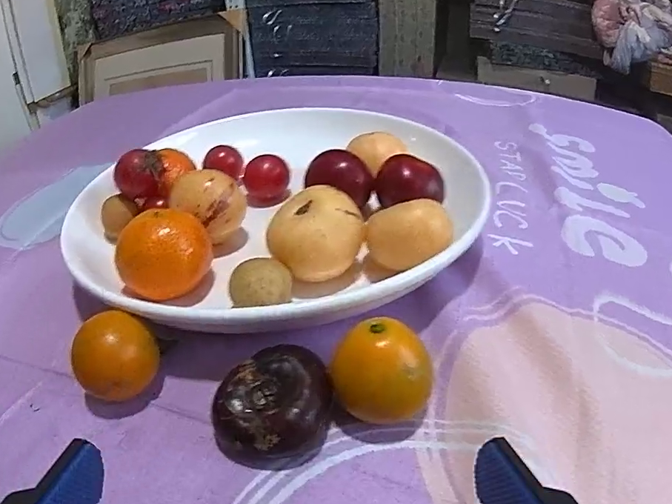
Question: Is it accurate to tell a viewer of this photo that the orange fruit near x=165, y=248 sits on the left side of the dark fruit near x=272, y=405?
Options: no | yes
Answer: yes

Question: Viewing this image upside down (turned, not mirrored), which side of the orange fruit near x=165, y=248 is the dark fruit near x=272, y=405 on, left or right?
Options: right | left
Answer: left

